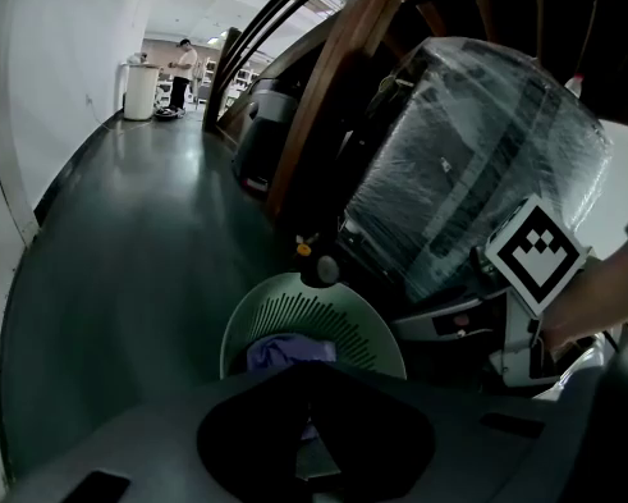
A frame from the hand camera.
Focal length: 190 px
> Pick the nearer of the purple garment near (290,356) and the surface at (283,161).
the purple garment near (290,356)
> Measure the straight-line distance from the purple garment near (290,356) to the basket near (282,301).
about 14.8 centimeters
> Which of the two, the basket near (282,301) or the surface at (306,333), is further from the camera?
the surface at (306,333)
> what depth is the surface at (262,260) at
about 79.5 centimeters
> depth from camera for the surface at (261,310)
about 39.5 centimeters
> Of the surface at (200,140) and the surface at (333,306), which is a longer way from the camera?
the surface at (200,140)
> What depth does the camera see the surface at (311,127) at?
about 77.0 centimeters
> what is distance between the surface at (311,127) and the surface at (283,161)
about 23.3 centimeters
